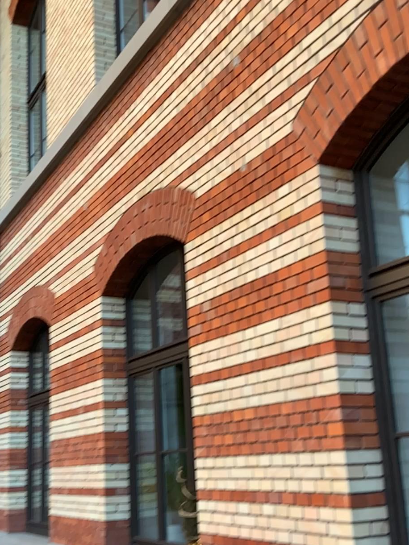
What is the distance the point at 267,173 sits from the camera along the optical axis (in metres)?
4.45

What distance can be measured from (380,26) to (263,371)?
1972 millimetres

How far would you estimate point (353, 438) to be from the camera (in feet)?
11.9

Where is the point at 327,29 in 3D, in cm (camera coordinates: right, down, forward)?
(68, -134, 402)

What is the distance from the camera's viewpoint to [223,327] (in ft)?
15.2

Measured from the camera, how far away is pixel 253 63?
4665 millimetres

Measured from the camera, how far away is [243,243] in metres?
4.54

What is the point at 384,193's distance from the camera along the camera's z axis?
4.23 m

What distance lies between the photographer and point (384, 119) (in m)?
3.89

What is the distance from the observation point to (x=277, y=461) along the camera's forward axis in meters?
3.99

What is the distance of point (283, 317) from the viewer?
161 inches

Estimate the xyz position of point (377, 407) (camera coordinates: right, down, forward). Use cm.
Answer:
(93, 73, 383)

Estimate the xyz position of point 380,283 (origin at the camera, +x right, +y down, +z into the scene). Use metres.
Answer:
(0.95, 0.06, 3.87)

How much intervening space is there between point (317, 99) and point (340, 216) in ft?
2.29
